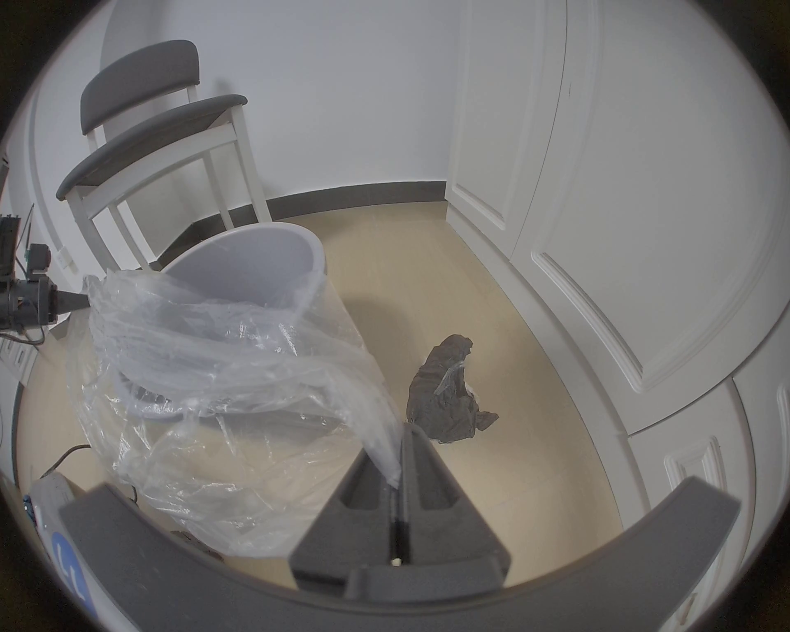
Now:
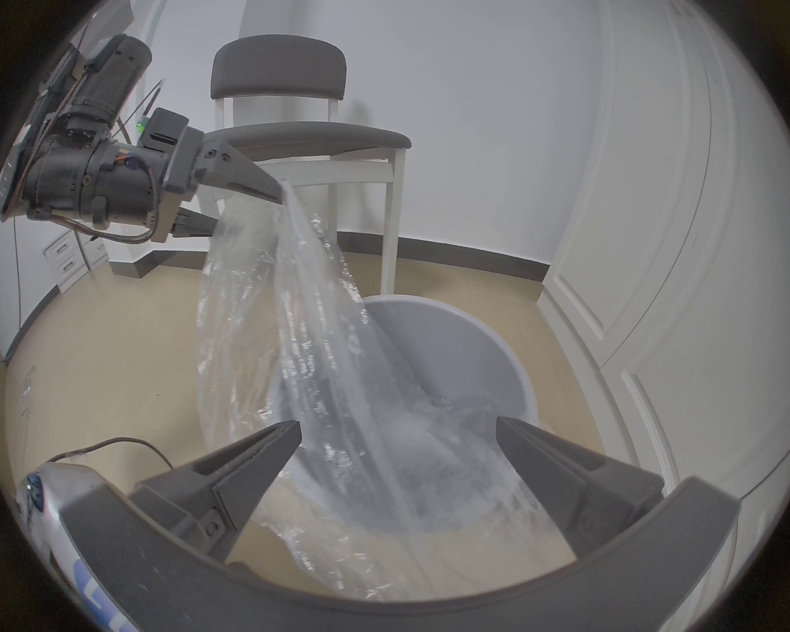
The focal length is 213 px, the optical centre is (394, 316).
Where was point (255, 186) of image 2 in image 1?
moved
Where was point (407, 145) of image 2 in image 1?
[242, 101]
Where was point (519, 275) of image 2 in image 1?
[425, 199]
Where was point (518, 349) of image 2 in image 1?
[423, 265]
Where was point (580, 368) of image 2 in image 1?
[494, 267]
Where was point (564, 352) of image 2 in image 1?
[478, 257]
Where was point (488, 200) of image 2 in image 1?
[371, 132]
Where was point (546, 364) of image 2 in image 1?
[456, 272]
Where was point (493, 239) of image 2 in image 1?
[388, 170]
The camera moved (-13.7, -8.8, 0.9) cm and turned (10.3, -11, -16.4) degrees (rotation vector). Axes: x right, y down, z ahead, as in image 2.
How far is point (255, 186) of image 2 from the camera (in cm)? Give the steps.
Same point in image 1: it moved, so can't triangulate
Depth ≈ 11.7 cm
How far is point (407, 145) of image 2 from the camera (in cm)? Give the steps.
Same point in image 1: (242, 101)
Lens distortion: too large to triangulate
Depth ≈ 32.4 cm
